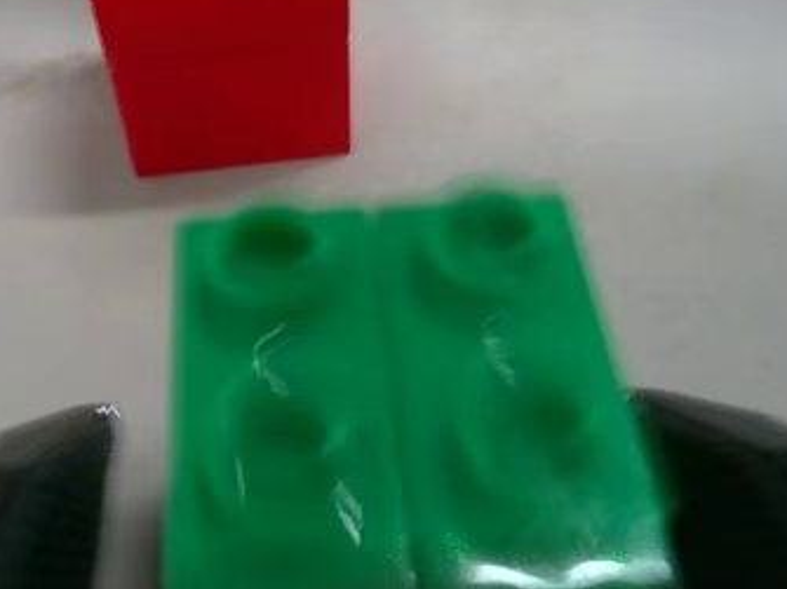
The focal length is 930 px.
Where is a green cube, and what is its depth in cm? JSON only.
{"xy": [395, 479], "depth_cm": 6.9}
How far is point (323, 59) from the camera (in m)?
0.119
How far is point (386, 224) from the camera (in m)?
0.083
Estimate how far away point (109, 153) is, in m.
0.133
